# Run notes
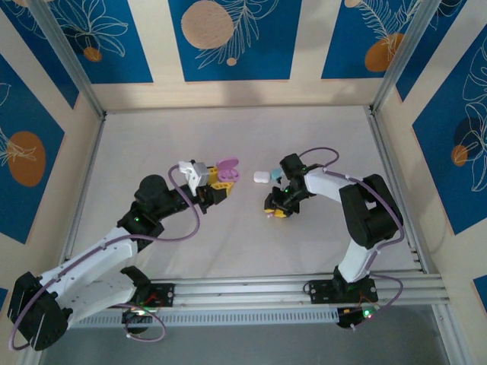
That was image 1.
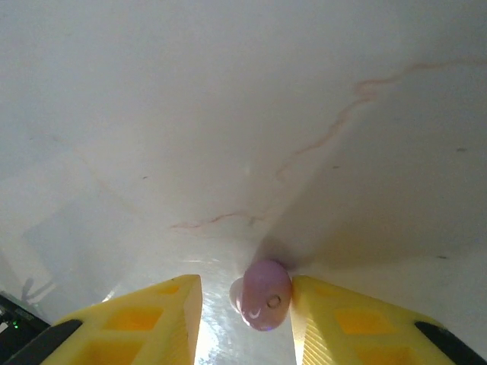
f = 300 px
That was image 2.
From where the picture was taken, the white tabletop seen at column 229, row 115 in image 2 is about 7 cm away.
